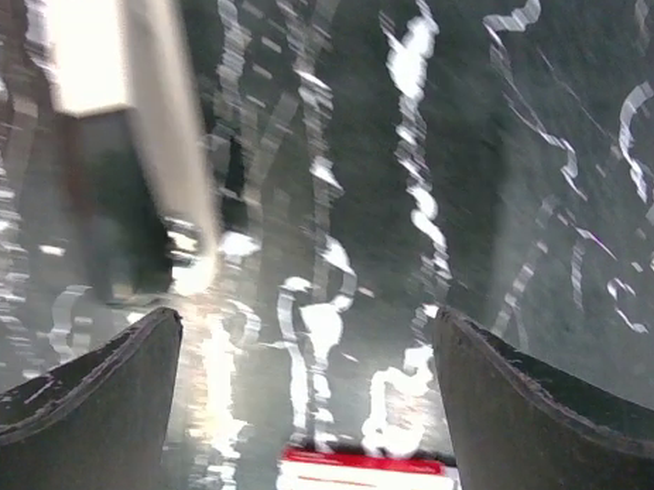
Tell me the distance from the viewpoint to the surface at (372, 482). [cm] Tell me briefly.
Somewhere near 23.0 cm.
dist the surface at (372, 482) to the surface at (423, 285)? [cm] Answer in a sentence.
My estimate is 8.6 cm.
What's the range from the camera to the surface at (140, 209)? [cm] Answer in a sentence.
Its depth is about 17.2 cm.
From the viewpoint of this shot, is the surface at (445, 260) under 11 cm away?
no
